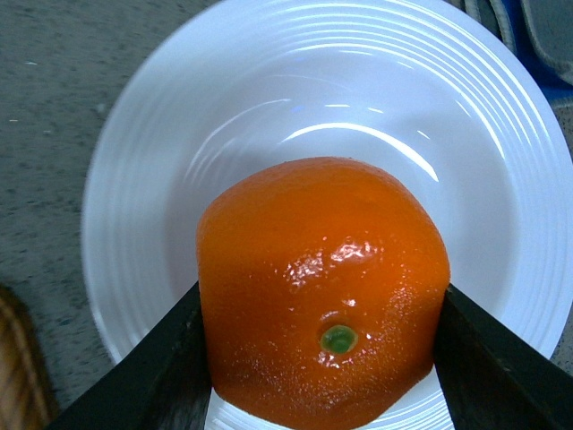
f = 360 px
Query: What distance is pixel <382, 72> from the camera at, in inches? Number only.
Result: 6.4
Query: the depth at pixel <295, 340>, in inches? Number only.
Result: 2.9
Query: What depth would a depth sensor at the camera report for pixel <205, 294>, in inches? Number only.
Result: 3.1
Query: What's the camera depth reading for pixel <503, 226>, in inches? Number only.
Result: 6.9
Query: Camera-to-pixel <474, 248> range, in inches? Number only.
Result: 7.0
Query: How far is pixel <490, 47> from where the picture was taken, in inches? Number only.
Result: 6.4
